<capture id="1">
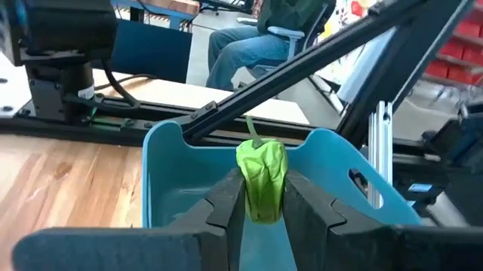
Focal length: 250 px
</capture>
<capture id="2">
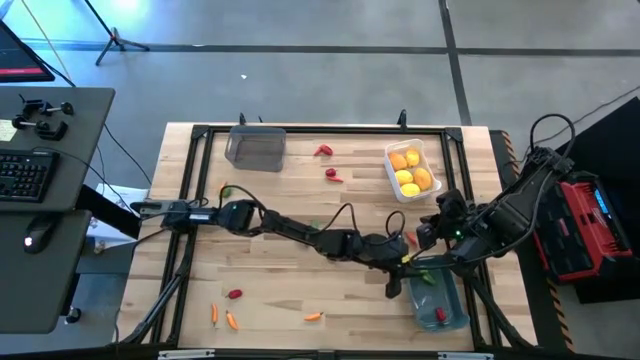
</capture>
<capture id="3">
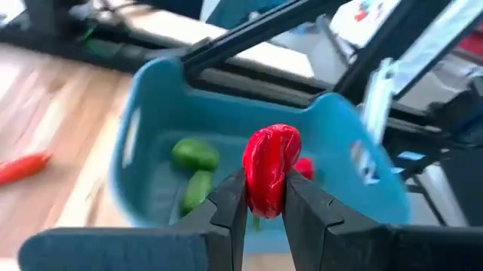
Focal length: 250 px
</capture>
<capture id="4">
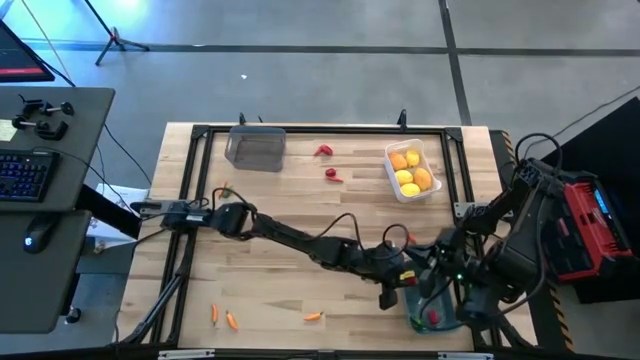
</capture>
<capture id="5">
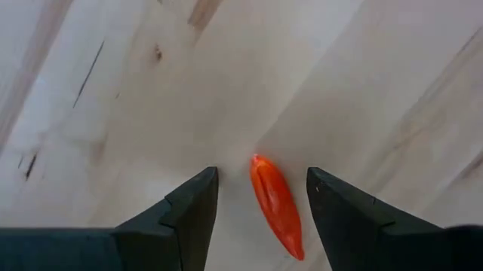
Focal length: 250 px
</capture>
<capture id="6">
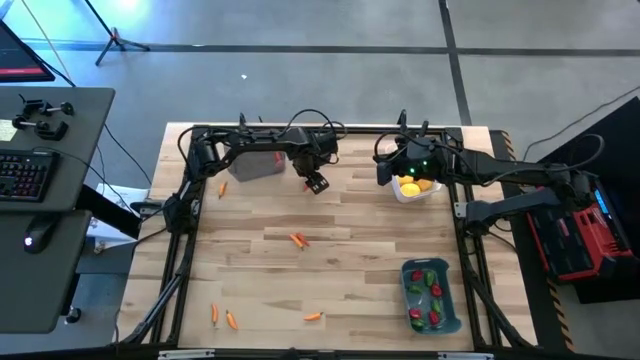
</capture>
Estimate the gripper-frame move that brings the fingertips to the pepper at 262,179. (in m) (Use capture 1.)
0.003 m left, 0.007 m up, 0.012 m back
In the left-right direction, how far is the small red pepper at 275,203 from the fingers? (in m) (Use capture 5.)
0.004 m right
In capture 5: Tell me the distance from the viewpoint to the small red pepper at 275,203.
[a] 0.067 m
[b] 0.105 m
b
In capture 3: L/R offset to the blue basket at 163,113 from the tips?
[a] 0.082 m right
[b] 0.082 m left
b
